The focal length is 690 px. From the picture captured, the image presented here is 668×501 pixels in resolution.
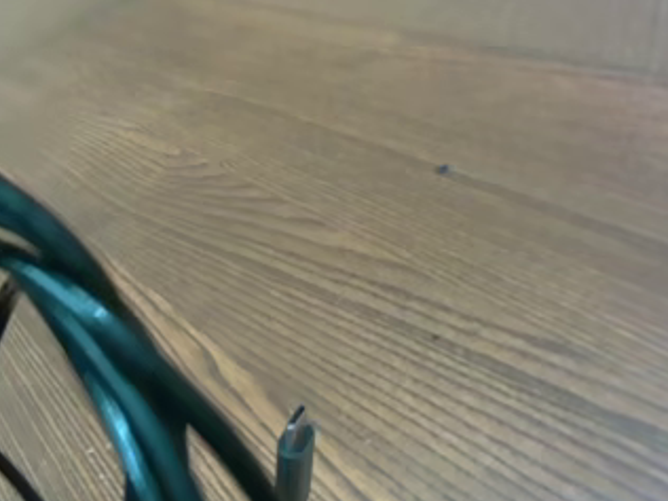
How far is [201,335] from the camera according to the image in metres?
0.41

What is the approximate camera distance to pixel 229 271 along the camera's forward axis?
45.6 centimetres

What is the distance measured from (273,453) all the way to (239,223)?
0.20m

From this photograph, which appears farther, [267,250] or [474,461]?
[267,250]

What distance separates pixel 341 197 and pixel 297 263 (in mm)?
72

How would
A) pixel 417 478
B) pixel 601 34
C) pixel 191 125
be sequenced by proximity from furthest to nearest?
pixel 191 125, pixel 601 34, pixel 417 478

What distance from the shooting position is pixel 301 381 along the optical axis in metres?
0.37

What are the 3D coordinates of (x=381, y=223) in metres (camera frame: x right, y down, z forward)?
(0.029, -0.018, 0.470)

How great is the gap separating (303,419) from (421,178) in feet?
0.71

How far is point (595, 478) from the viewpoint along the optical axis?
308 mm

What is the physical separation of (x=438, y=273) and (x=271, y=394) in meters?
0.12

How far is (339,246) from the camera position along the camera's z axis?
17.99 inches

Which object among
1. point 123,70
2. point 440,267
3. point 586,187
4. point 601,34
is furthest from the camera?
point 123,70

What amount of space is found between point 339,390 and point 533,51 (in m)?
0.38

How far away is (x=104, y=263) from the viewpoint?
19.25 inches

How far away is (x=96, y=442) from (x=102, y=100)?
0.47m

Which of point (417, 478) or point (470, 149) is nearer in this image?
point (417, 478)

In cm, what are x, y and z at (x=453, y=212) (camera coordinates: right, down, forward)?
(7.3, -2.4, 46.5)

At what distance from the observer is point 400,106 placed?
0.59m

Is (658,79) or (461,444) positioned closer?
(461,444)

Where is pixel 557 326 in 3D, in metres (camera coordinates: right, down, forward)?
(0.111, 0.040, 0.378)

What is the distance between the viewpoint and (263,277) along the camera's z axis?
0.45 meters

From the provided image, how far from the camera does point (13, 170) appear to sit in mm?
634
